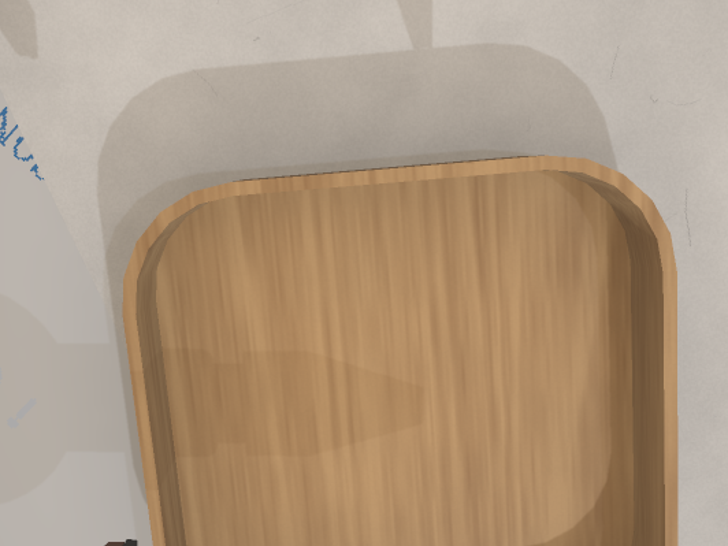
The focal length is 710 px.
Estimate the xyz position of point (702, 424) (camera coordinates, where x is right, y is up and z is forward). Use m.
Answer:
(0.102, -0.046, 0.220)

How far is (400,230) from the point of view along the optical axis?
20.5 cm

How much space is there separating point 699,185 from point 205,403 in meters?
0.16

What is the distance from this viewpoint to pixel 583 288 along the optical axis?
20.9 centimetres

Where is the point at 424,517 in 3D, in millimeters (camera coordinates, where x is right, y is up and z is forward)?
(18, -75, 219)

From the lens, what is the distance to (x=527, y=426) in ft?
0.71

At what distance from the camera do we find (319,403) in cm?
21.2

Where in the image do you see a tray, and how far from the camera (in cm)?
[409, 387], 21.2 cm

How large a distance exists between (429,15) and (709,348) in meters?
0.13

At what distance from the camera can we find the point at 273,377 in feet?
0.69

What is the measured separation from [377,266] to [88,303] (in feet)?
0.28

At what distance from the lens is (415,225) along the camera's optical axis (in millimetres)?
205

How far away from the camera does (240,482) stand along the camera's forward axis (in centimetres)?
21.5

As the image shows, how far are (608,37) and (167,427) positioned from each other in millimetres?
168

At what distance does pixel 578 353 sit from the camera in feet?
0.70
